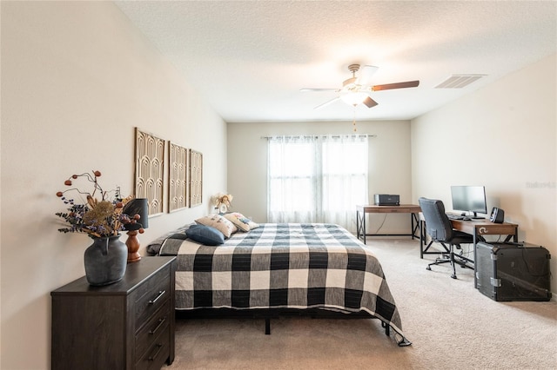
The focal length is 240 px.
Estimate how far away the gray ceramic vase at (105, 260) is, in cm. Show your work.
Endpoints: (105, 237), (105, 285)
Physical size ≈ 25.0 cm
Size in the image = 285 - 237 = 48 px
Depth = focal length · physical size / size in the image = 240 · 25.0 / 48 = 125.0 cm
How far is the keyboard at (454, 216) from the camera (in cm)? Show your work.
Endpoints: (446, 214), (465, 217)
Physical size ≈ 28.2 cm
Size in the image = √((465 - 446)² + (217 - 214)²) = 19 px
Depth = focal length · physical size / size in the image = 240 · 28.2 / 19 = 356.2 cm
